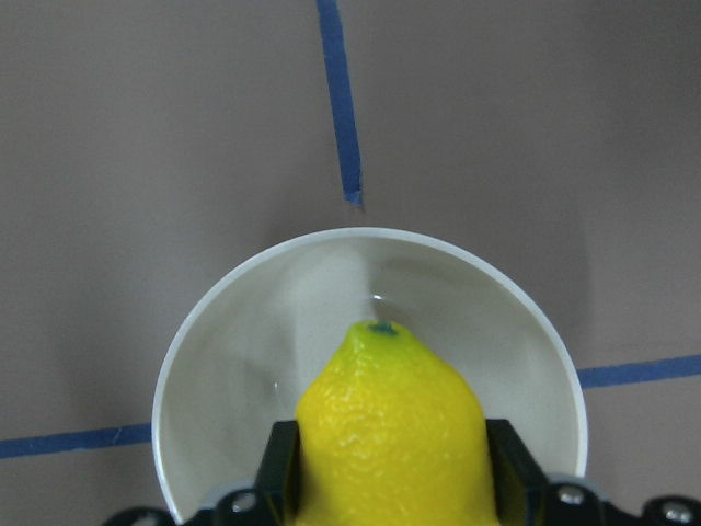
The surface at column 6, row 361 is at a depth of 26 centimeters.
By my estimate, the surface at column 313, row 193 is 24 centimeters from the camera.
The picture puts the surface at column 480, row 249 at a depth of 24 centimeters.
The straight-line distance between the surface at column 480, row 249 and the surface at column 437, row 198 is 3 centimeters.
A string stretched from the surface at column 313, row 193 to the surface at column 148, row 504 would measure 18 centimeters.
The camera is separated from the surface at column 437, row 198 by 23 centimeters.
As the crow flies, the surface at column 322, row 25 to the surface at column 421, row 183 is 8 centimeters.
